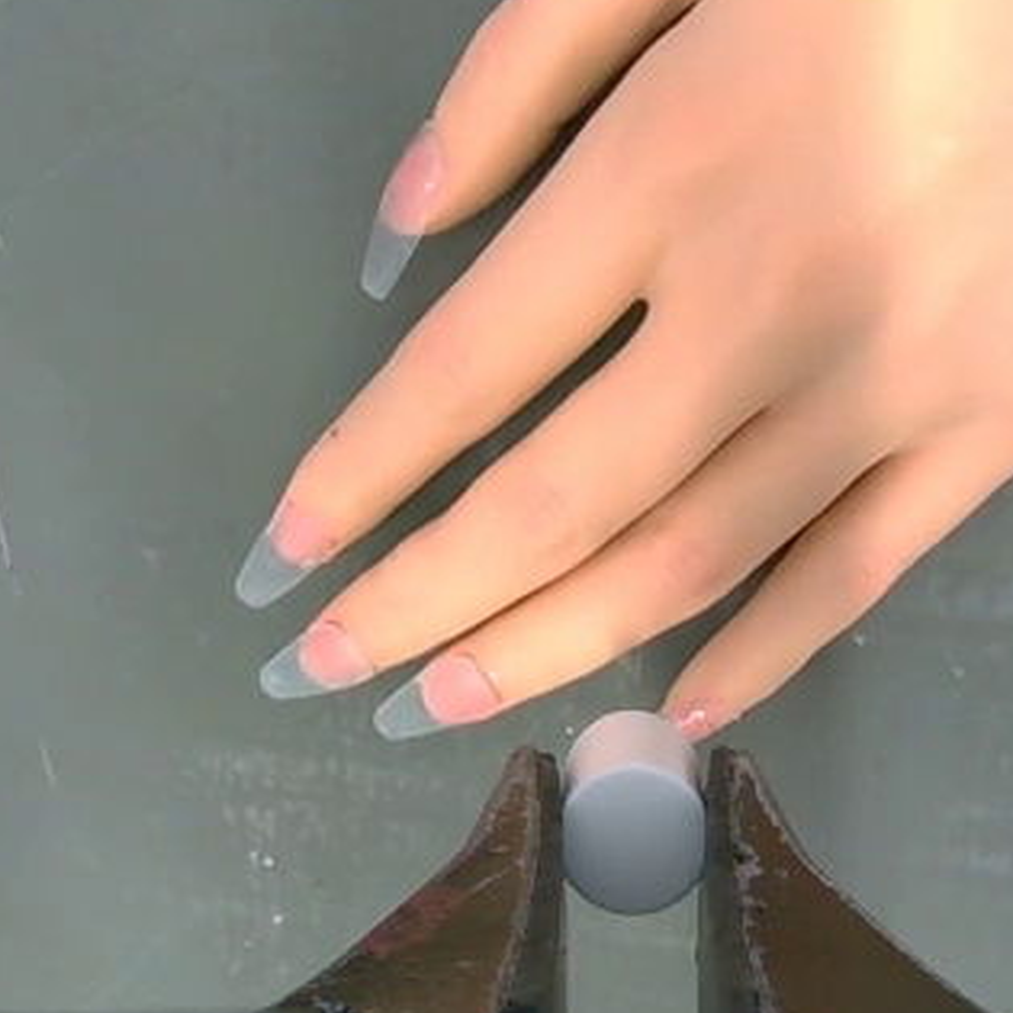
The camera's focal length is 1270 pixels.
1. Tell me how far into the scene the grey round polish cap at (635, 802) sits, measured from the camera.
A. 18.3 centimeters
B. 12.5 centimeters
B
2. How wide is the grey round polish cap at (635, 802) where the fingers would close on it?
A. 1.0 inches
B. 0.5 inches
B
